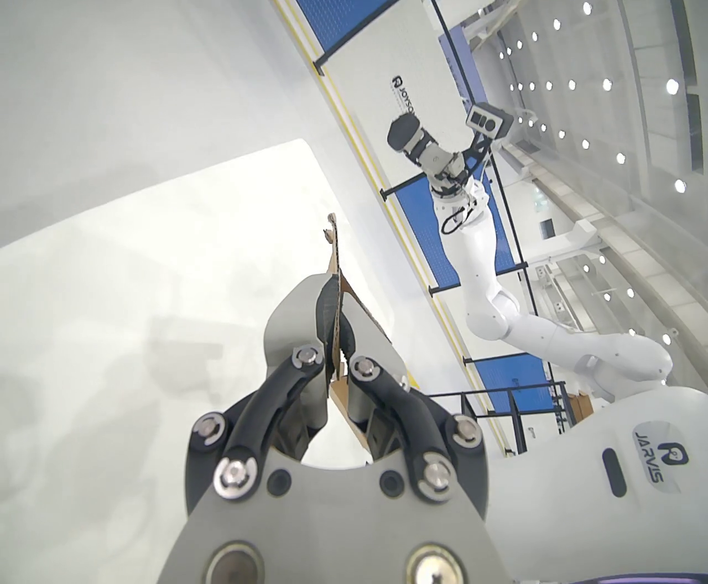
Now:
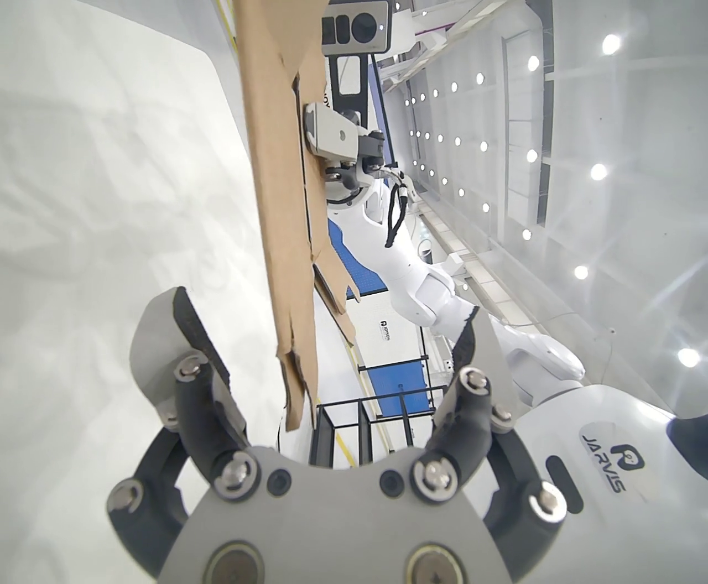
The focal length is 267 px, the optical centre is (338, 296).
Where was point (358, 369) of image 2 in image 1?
[464, 361]
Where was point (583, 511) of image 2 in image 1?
[625, 495]
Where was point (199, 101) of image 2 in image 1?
[302, 179]
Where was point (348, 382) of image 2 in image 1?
[452, 374]
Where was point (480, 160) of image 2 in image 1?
[606, 102]
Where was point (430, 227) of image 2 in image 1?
[548, 191]
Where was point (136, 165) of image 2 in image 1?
[276, 248]
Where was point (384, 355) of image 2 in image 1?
[495, 344]
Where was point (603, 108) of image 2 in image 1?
out of view
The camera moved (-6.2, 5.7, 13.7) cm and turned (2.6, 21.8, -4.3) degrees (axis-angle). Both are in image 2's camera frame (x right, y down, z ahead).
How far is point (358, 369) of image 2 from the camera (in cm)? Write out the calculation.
Same point in image 1: (464, 361)
Lens distortion: small
Without the rotation = (464, 361) rotated by (-2.6, -21.8, 4.3) degrees = (350, 372)
Disparity in x = 350 - 358 = -8 px, too small to triangulate
Depth by eye: about 385.7 cm
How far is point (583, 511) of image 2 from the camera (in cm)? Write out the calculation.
Same point in image 1: (625, 495)
Lens distortion: too large to triangulate
Depth by eye: about 27.3 cm
